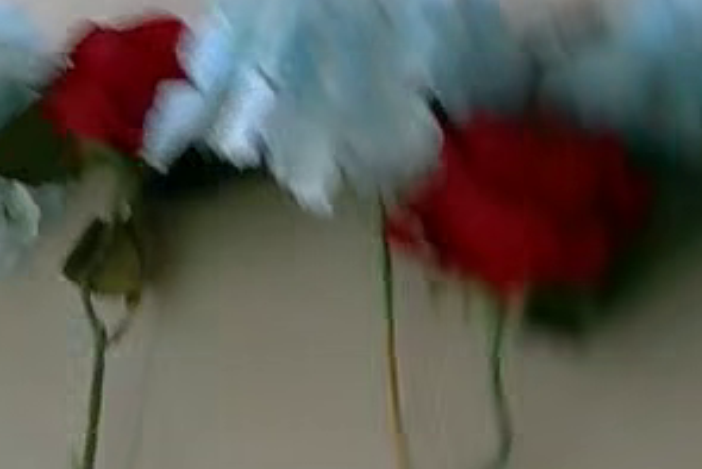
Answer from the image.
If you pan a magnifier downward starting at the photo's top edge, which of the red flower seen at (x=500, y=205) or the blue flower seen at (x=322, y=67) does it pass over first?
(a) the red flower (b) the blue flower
(b)
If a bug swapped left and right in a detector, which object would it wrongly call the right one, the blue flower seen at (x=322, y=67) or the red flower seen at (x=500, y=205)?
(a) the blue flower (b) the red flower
(a)
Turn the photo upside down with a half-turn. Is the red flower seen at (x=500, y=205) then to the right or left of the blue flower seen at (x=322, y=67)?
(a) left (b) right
(a)
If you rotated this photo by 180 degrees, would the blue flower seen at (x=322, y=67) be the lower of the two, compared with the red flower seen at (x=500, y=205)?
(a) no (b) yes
(b)
